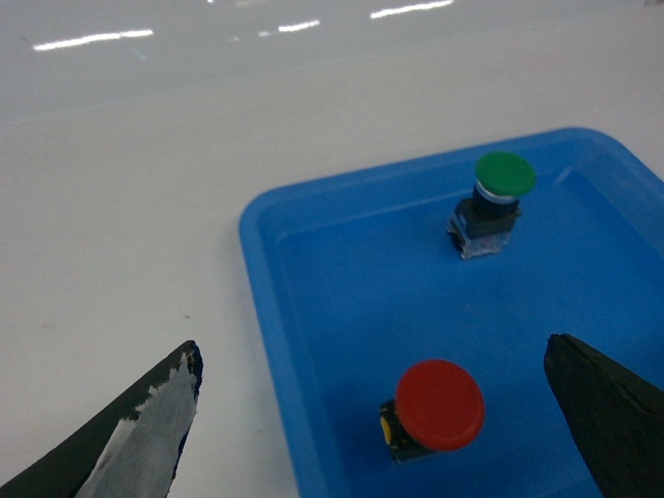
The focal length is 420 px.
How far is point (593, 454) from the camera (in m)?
0.087
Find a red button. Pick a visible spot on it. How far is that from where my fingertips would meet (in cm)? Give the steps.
Where the fingertips would meet: at (377, 353), depth ~ 10.0 cm
Red button: at (441, 406), depth ~ 17.9 cm
Forward = object depth - fingertip depth = 17.9 - 10.0 = 7.9 cm
Right of the fingertips ~ 3.4 cm
Down from the fingertips ~ 4.0 cm
Distance = sqrt(forward**2 + right**2 + down**2) = sqrt(7.9**2 + 3.4**2 + 4.0**2) = 9.5 cm
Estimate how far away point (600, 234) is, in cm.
33.5
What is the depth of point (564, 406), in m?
0.096
